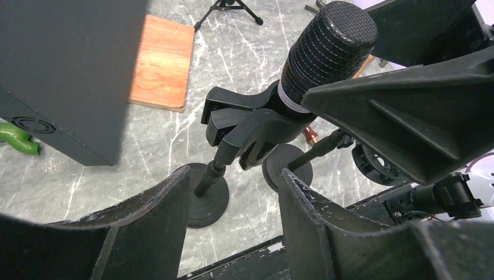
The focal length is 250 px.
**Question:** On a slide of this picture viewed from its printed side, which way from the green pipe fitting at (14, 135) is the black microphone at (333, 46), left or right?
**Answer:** Right

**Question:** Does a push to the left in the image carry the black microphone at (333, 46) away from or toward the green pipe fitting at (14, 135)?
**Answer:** Toward

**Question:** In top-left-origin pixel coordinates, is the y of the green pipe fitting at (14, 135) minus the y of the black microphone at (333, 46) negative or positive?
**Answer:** Positive

